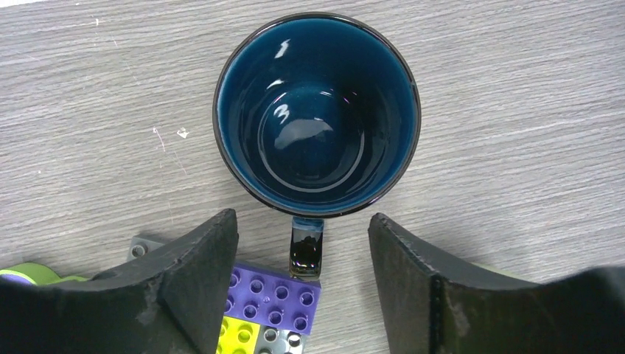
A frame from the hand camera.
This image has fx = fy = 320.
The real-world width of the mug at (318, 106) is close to 3 inches.
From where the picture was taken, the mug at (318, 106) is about 8 inches away.
